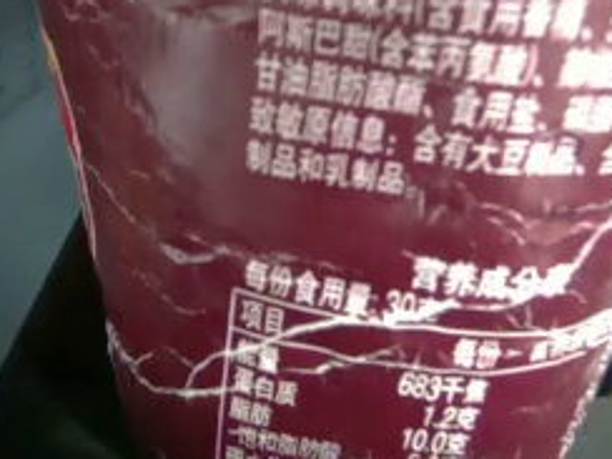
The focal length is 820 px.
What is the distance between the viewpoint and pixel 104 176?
0.06 meters

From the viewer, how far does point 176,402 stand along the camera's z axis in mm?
72

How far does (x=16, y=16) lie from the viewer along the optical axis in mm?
400

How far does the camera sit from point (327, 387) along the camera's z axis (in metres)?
0.07

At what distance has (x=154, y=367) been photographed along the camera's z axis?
2.78 inches
